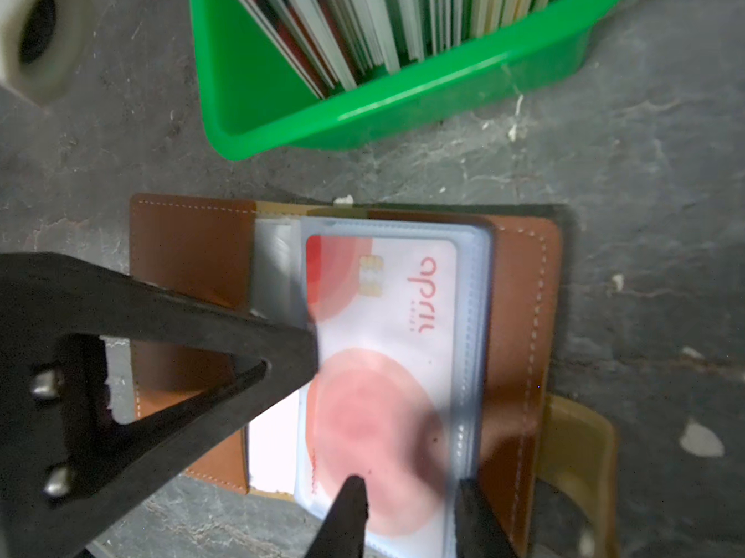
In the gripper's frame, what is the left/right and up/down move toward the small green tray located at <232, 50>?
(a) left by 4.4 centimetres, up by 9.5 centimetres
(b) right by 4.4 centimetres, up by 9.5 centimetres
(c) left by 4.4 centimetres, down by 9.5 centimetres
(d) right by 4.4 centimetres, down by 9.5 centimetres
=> a
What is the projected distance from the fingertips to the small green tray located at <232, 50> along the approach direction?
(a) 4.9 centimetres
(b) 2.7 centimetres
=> a
